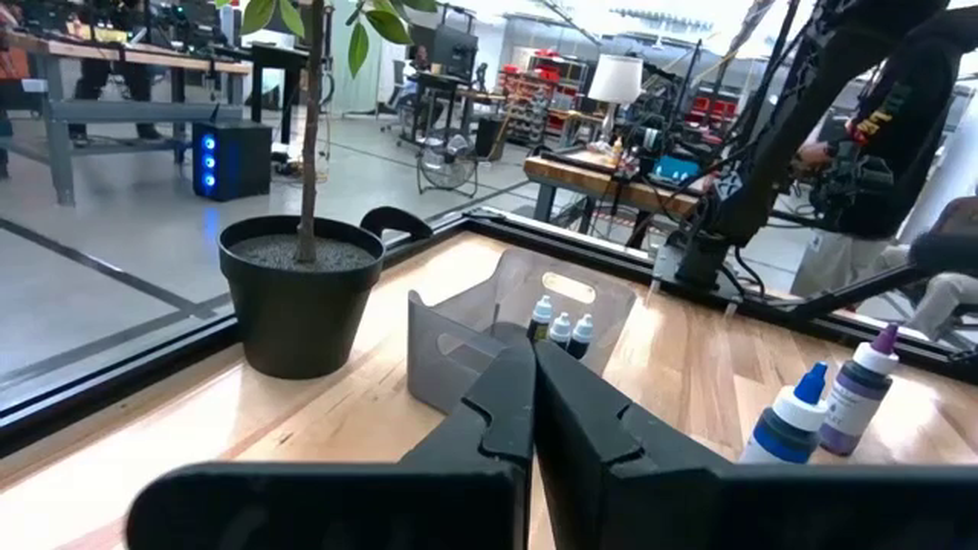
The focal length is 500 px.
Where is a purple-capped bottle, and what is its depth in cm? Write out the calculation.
Location: (864, 381)
Edge pixels: (826, 448), (895, 324)
Size in pixels = √((895 − 826)² + (448 − 324)²) = 142 px
Real size ≈ 12.2 cm
Distance = focal length × real size / size in pixels = 500 × 12.2 / 142 = 43.0 cm
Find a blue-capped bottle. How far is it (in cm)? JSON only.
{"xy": [783, 443], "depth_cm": 30.6}
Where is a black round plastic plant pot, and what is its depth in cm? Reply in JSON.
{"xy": [297, 306], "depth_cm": 34.2}
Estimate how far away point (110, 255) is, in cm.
213.8
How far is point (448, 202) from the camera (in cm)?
347.1
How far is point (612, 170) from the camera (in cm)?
144.2
